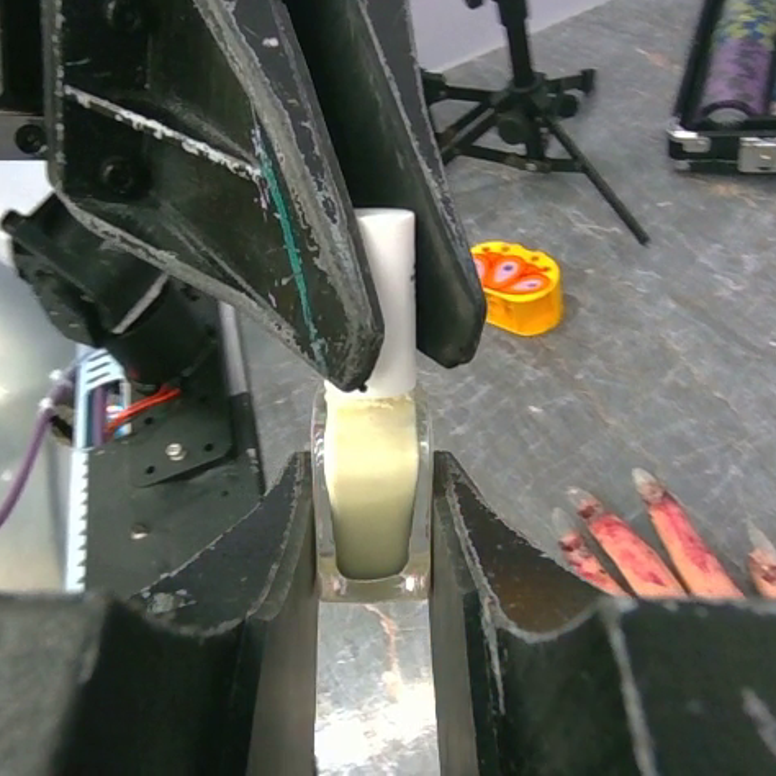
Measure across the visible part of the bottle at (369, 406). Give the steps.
Physical span: about 2.0 cm
Endpoints: (315, 406), (426, 406)
Apparent span = 426 - 315 = 111 px
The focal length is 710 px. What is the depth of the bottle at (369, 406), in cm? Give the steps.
Depth = focal length * physical span / apparent span = 710 * 2.0 / 111 = 12.8 cm
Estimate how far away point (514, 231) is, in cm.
48.3
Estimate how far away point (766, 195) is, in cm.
43.8
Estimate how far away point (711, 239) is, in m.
0.430
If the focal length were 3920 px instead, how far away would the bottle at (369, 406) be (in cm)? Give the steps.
Depth = focal length * physical span / apparent span = 3920 * 2.0 / 111 = 70.6 cm
